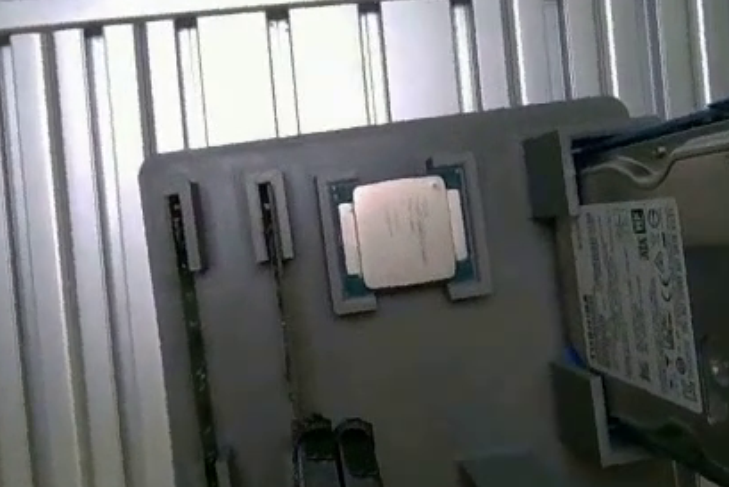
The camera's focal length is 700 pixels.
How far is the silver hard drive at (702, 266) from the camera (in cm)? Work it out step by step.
Real size ≈ 9.8 cm
Edges: (692, 128), (718, 480)
Size in the image = √((718 − 692)² + (480 − 128)²) = 353 px
Distance = focal length × real size ÷ size in the image = 700 × 9.8 ÷ 353 = 19.4 cm
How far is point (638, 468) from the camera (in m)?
0.294
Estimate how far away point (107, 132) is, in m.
0.300
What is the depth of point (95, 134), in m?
0.300
